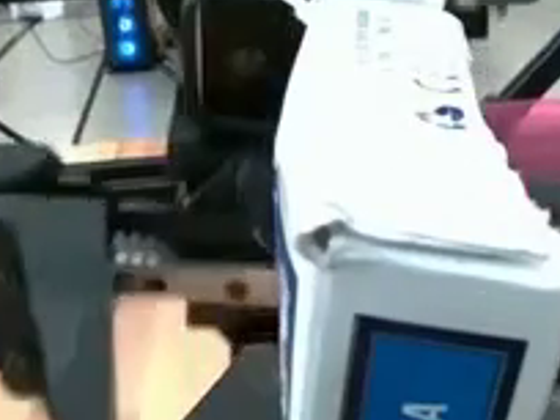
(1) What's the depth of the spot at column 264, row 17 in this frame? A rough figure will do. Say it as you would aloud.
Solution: nineteen centimetres
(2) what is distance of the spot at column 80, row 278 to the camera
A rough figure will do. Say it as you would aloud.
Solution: eighteen centimetres
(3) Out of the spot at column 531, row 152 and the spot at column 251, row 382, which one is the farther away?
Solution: the spot at column 531, row 152
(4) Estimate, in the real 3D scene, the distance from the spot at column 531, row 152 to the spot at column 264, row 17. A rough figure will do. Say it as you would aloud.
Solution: forty-nine centimetres
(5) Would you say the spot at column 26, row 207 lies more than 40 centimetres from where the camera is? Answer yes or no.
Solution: no
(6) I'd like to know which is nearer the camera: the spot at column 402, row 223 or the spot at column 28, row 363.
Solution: the spot at column 402, row 223
